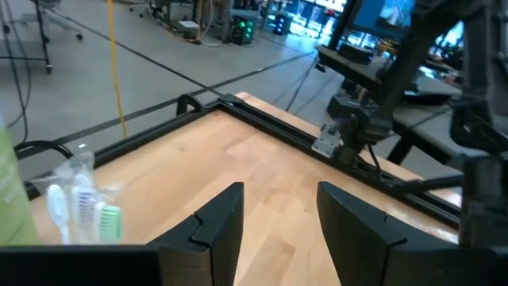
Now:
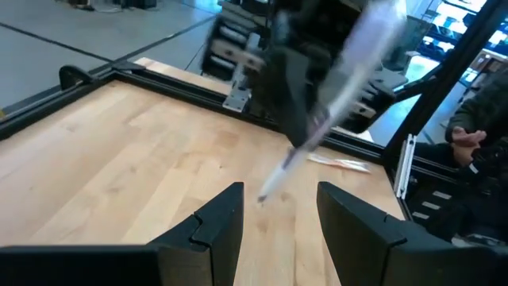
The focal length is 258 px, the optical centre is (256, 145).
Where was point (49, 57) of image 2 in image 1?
[160, 79]
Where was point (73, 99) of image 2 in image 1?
[185, 123]
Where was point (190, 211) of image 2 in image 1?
[273, 251]
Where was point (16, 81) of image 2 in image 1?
[134, 96]
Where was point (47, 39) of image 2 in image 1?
[162, 65]
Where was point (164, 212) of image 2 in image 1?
[249, 246]
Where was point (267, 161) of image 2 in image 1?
hidden
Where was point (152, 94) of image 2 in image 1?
[248, 127]
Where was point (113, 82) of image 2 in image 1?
[217, 111]
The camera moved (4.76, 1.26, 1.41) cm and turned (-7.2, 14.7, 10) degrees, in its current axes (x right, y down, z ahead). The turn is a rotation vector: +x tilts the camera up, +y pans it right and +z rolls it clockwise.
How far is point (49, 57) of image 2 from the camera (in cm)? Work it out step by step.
Match in image 1: (160, 79)
Lens distortion: small
With the camera's turn undone = (160, 79) rotated by (7.2, -14.7, -10) degrees = (53, 58)
Shift in x = 53 - 49 = 4 px, too small to triangulate
Depth by eye ~ 236.3 cm
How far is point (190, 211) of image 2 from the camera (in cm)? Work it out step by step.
Match in image 1: (273, 251)
Lens distortion: small
With the camera's turn undone = (273, 251) rotated by (7.2, -14.7, -10) degrees = (222, 217)
Shift in x = 222 - 190 = 32 px
Pixels from centre = 222 - 256 = -34 px
Depth = (focal length * move right - pixels from centre * move ahead) / shift = (258 * 4.76 - (-34) * 1.41) / 32 = (1228.08 - (-47.94)) / 32 = 1276.02 / 32 = 39.9 cm
